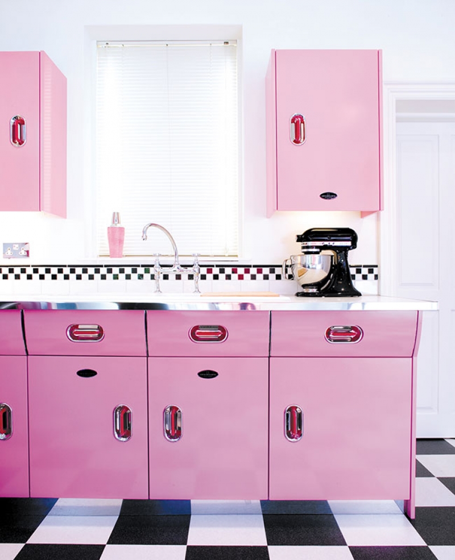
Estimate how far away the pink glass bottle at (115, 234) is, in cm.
232.0
